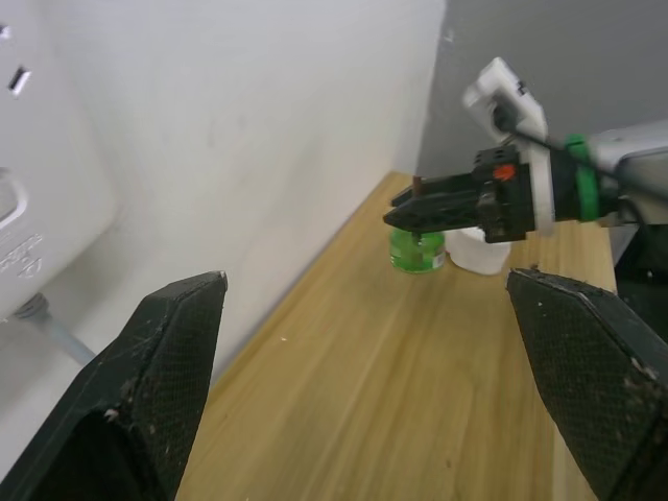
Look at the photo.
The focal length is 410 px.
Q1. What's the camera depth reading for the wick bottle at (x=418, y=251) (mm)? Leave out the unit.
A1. 383

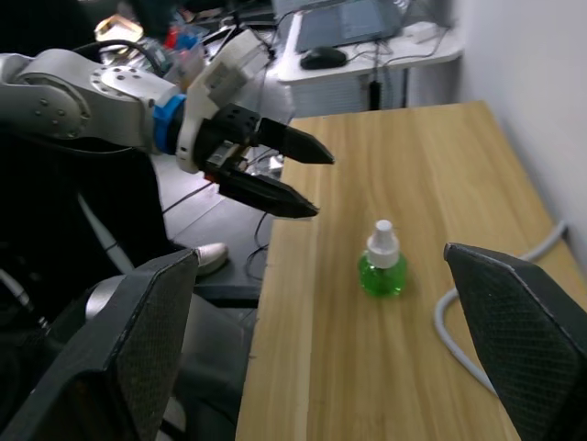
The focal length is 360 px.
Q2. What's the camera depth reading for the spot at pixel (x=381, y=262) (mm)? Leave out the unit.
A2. 308

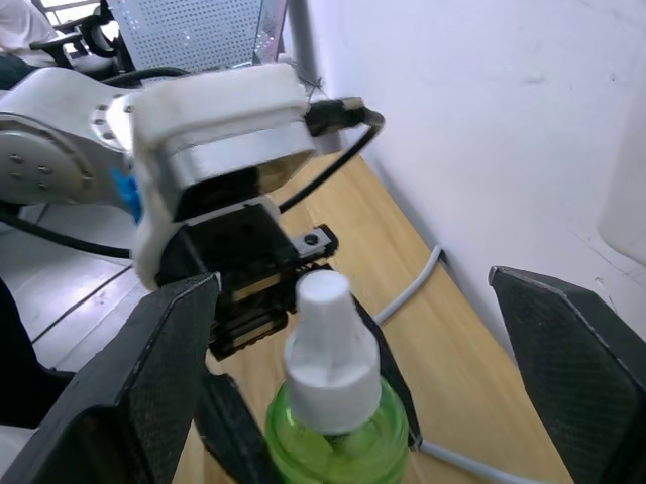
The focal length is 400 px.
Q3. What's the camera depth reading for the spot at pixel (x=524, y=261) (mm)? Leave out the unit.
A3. 297

